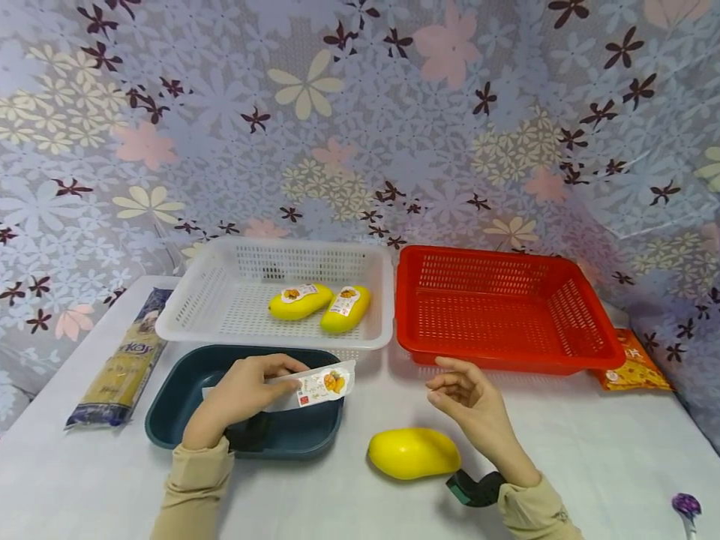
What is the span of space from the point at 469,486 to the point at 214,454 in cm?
27.1

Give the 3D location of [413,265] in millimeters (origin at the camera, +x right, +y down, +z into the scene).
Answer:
(104, -9, 698)

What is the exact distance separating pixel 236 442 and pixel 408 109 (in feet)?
1.65

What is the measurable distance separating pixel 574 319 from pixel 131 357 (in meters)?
0.74

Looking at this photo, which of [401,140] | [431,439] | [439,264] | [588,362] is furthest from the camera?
[439,264]

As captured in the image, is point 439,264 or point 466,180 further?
point 439,264

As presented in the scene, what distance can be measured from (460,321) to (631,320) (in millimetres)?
349

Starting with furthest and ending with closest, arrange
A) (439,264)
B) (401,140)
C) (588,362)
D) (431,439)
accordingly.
(439,264)
(588,362)
(401,140)
(431,439)

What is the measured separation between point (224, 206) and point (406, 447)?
0.52m

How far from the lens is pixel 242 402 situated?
400 mm

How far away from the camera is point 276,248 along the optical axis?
732mm

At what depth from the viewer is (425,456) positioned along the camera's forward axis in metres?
0.45

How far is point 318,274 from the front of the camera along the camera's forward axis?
0.76m

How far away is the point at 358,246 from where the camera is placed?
72.7 centimetres

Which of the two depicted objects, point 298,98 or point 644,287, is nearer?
point 298,98

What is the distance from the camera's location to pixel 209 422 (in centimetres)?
38.3

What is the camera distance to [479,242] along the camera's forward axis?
688 mm

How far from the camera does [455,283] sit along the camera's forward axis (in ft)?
2.43

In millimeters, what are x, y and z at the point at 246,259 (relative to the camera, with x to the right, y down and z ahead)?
(-228, -23, 744)

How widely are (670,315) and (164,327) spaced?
842mm

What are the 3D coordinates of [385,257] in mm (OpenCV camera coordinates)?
(48, -27, 688)

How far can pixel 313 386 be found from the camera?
470 millimetres

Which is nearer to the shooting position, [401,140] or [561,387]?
[401,140]
